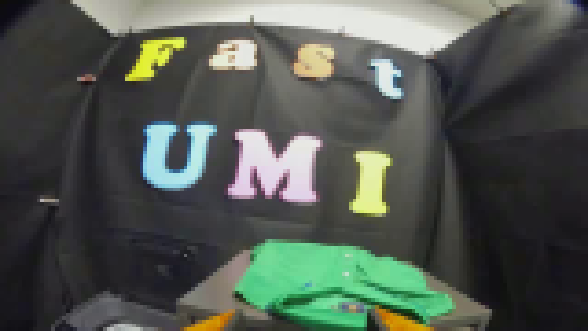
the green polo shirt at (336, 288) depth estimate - 0.29 m
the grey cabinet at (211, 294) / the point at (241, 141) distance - 0.81 m
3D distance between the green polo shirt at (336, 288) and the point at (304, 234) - 0.69 m
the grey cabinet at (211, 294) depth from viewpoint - 0.28 m
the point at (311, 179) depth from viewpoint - 1.02 m
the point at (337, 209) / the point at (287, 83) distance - 0.68 m
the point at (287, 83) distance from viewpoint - 1.11 m
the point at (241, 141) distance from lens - 1.02 m
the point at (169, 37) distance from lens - 1.11 m
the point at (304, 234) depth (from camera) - 0.96 m
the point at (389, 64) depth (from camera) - 1.18 m
